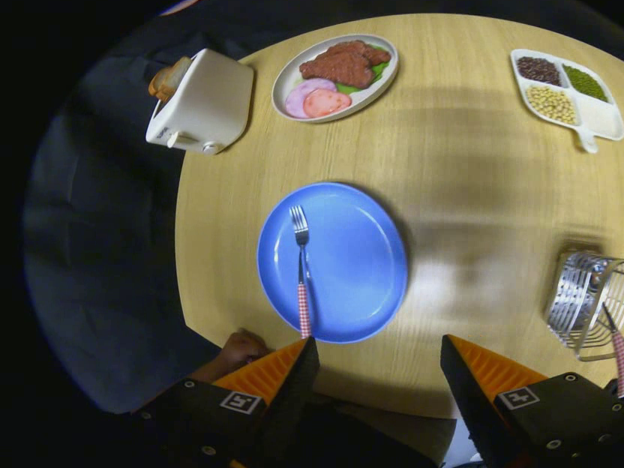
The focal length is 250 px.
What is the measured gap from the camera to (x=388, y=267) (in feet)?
0.839

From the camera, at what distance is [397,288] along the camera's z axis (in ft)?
0.796

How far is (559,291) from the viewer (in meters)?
0.139

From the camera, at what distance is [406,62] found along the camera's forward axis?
244 millimetres

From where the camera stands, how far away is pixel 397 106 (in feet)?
0.835

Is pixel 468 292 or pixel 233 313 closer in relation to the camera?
pixel 468 292

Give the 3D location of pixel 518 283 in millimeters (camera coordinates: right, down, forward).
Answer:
(207, 59, 181)

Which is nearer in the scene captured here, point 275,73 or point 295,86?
point 295,86

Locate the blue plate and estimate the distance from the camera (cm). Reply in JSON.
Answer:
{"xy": [357, 265], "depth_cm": 27.9}

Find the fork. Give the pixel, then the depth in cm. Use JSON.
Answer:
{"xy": [301, 268], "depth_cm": 30.9}

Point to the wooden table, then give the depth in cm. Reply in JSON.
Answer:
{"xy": [477, 175], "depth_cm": 20.6}

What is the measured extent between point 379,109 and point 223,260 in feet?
1.241

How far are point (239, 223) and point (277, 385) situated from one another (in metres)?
0.348

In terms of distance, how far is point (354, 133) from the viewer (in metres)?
0.286

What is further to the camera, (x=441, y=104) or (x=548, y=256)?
(x=441, y=104)

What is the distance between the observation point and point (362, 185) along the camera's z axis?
0.919ft

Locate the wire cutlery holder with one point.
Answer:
(595, 300)

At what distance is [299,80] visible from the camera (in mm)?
336

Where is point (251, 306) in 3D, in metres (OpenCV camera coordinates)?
(-0.110, 0.138, 0.401)

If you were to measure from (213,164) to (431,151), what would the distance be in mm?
412

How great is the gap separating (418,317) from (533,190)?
0.210 meters

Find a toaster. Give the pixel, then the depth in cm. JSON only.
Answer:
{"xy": [203, 103], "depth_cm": 30.3}
